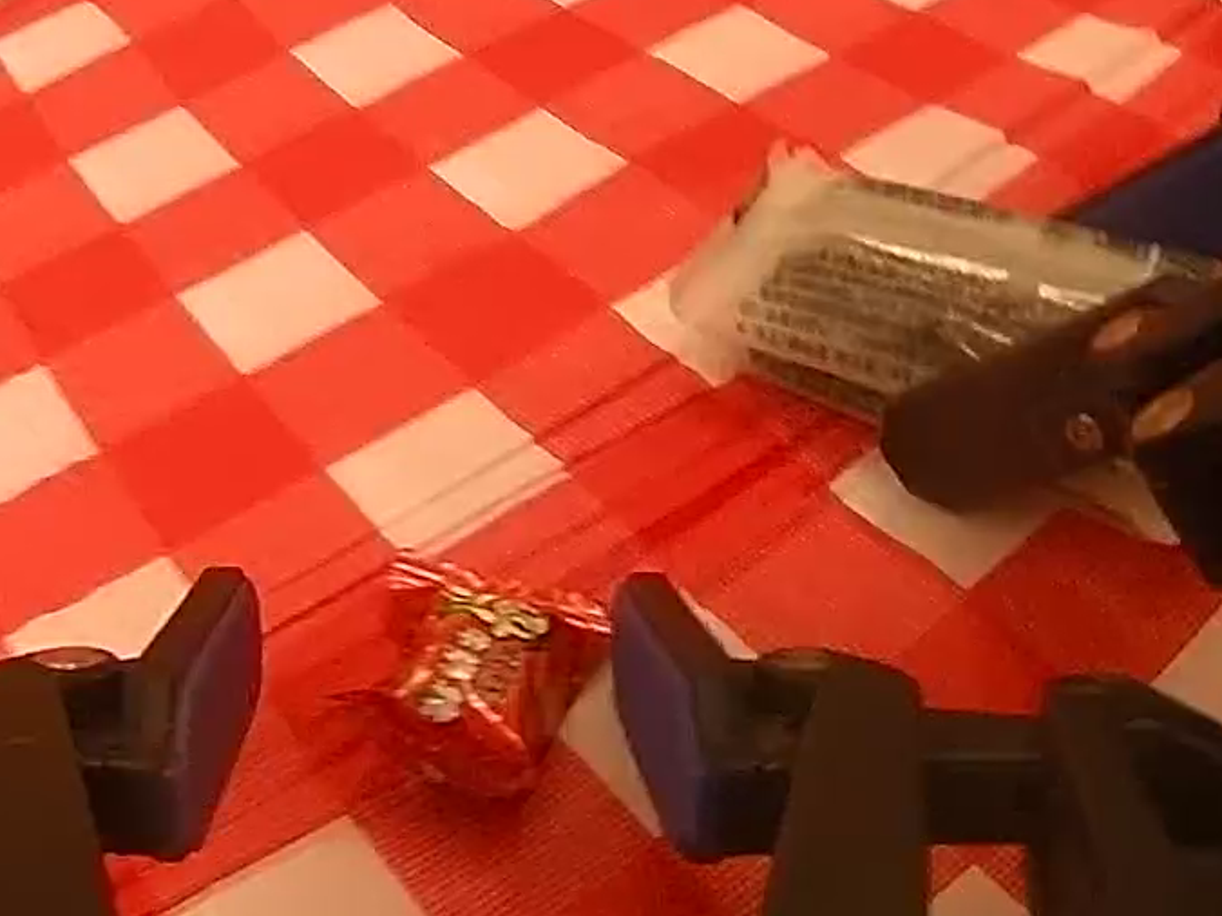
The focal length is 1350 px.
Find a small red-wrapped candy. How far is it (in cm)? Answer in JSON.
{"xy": [498, 658], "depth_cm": 15.1}
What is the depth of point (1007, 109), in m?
0.241
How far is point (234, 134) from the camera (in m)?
0.272
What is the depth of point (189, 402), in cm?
21.6
